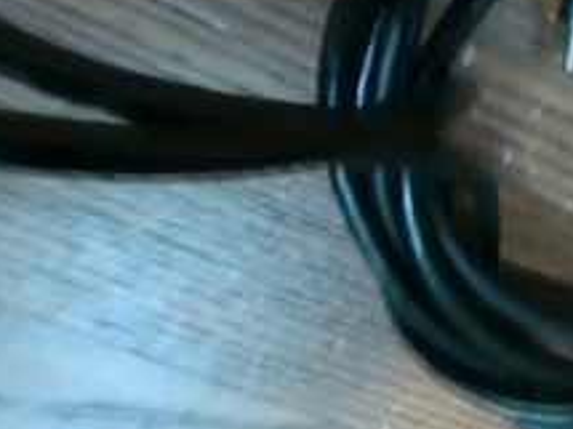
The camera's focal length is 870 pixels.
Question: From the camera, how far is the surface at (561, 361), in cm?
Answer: The surface at (561, 361) is at a depth of 15.3 centimeters.

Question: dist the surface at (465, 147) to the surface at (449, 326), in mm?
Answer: The actual distance between the surface at (465, 147) and the surface at (449, 326) is close to 31 millimeters.

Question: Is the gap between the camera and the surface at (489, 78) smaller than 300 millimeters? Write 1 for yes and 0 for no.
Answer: 1

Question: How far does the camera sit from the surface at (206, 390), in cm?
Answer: Looking through the camera, the surface at (206, 390) is about 17.3 centimeters away.

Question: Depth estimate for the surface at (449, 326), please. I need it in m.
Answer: In this image, the depth of the surface at (449, 326) is roughly 0.147 meters.

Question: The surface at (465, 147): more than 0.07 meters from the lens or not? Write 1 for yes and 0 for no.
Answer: 1

